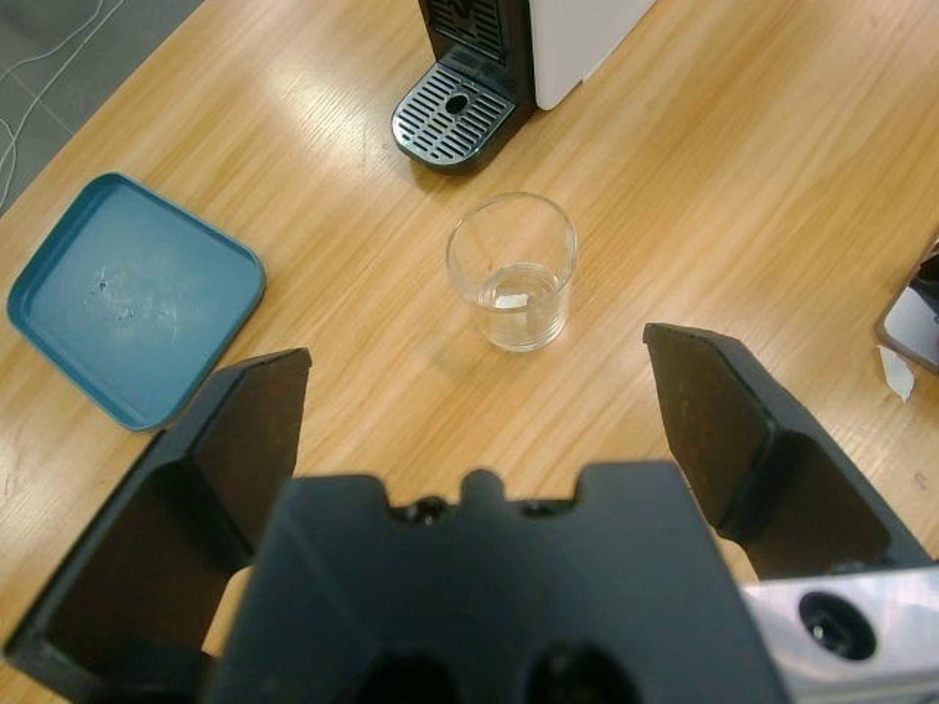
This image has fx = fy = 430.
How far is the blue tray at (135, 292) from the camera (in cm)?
36.4
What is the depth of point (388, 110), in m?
0.379
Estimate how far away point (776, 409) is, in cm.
7.5
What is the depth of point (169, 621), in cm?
6.9
